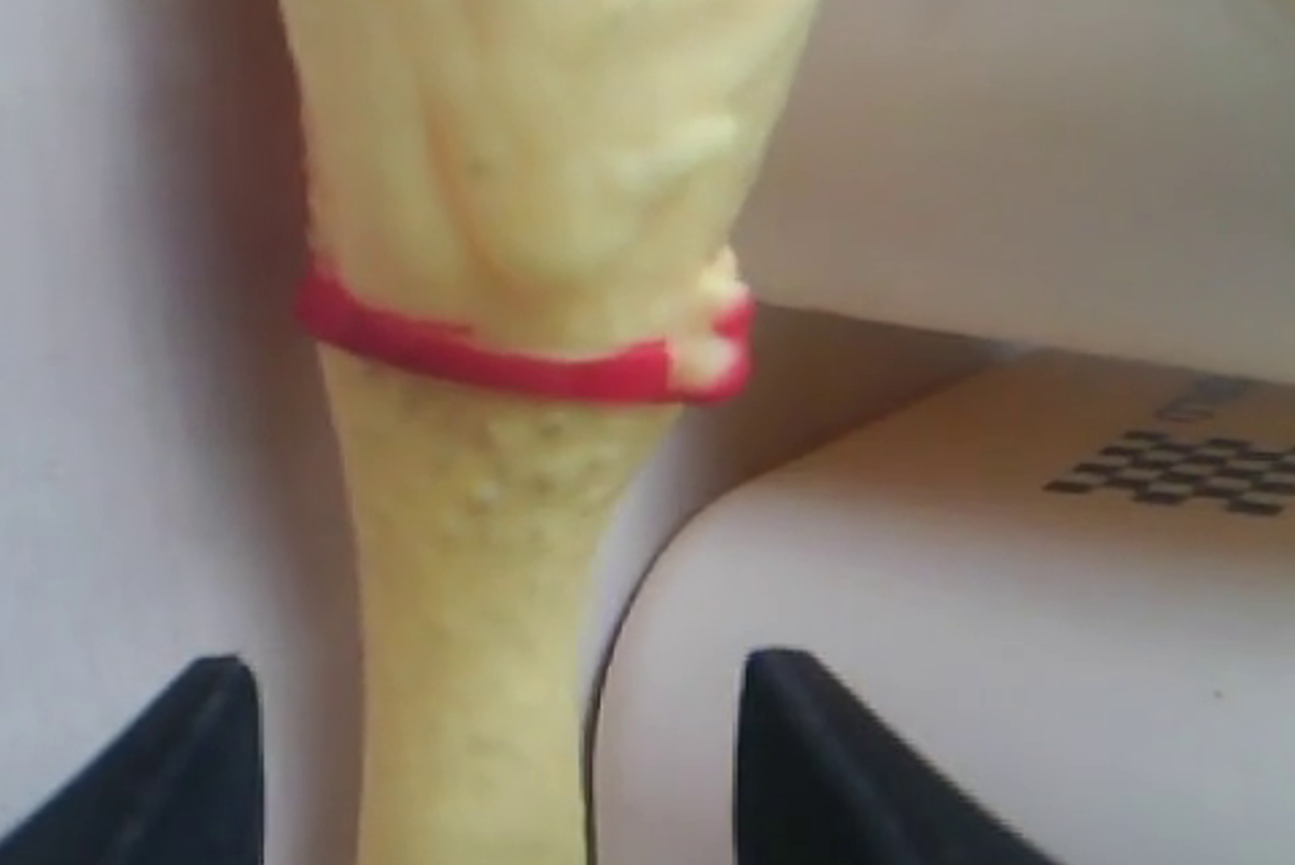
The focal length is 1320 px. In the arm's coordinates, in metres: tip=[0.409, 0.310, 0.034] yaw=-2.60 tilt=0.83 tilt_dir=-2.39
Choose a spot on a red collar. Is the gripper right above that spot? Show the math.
Red collar: at (634, 375)
Where the gripper would land: (180, 608)
Gap right in the image ≈ 0.013 m
Gap up in the image ≈ 0.033 m
Image right, in the arm's axes = (cos(yaw), sin(yaw)) = (cos(-2.60), sin(-2.60)) = (-0.857, -0.516)
Image up, in the arm's axes = (-sin(yaw), cos(yaw)) = (0.516, -0.857)
Move = gap right × image right + gap up × image up = 0.013 × (-0.857, -0.516) + 0.033 × (0.516, -0.857) = (0.006, -0.035) m
Target = tip + move = (0.409, 0.310) + (0.006, -0.035) = (0.415, 0.275) m
Length of the move = √(0.006² + (-0.035)²) = 0.036 m
Lined up (within 0.02 m)? 0.036 ≥ 0.02, so no
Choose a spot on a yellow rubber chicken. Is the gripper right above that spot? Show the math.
Yellow rubber chicken: at (550, 4)
Where the gripper would land: (180, 608)
Gap right in the image ≈ -0.005 m, after correcting for the viewing angle (in raw pixels, the point is right of the landing spot)
Gap up in the image ≈ 0.064 m
Image right, in the arm's axes = (cos(yaw), sin(yaw)) = (cos(-2.60), sin(-2.60)) = (-0.857, -0.516)
Image up, in the arm's axes = (-sin(yaw), cos(yaw)) = (0.516, -0.857)
Move = gap right × image right + gap up × image up = -0.005 × (-0.857, -0.516) + 0.064 × (0.516, -0.857) = (0.037, -0.052) m
Target = tip + move = (0.409, 0.310) + (0.037, -0.052) = (0.446, 0.258) m
Length of the move = √(0.037² + (-0.052)²) = 0.064 m
Lined up (within 0.02 m)? 0.064 ≥ 0.02, so no
